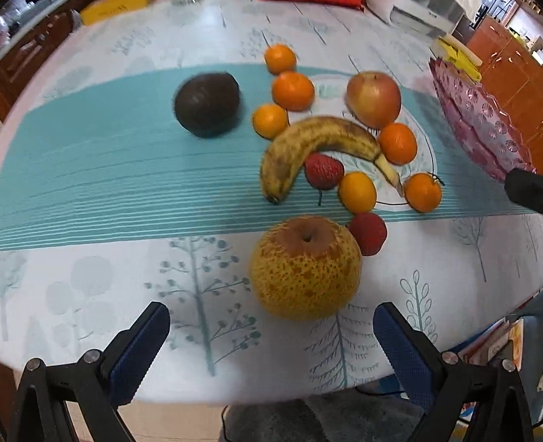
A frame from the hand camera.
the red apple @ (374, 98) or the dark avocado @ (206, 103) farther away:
red apple
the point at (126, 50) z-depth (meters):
0.28
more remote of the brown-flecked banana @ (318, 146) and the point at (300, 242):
brown-flecked banana @ (318, 146)
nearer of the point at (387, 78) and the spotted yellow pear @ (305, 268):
spotted yellow pear @ (305, 268)
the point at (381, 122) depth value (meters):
0.25
